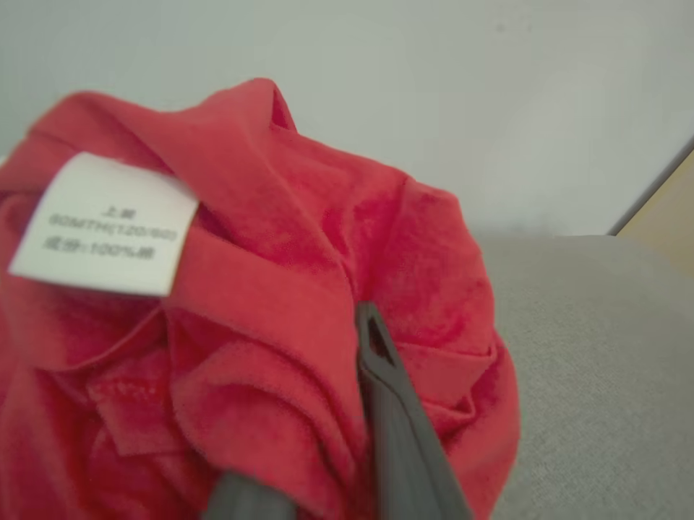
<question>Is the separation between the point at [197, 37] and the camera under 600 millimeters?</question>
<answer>Yes.</answer>
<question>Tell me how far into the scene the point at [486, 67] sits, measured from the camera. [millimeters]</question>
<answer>That's 423 millimeters.</answer>
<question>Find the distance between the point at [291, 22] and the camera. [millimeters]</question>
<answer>Roughly 324 millimeters.</answer>
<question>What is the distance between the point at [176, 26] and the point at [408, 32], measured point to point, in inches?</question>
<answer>About 8.6 inches apart.</answer>
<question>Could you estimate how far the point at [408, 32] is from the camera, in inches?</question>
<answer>Its depth is about 14.5 inches.</answer>
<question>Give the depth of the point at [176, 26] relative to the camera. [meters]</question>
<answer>Maybe 0.295 meters.</answer>
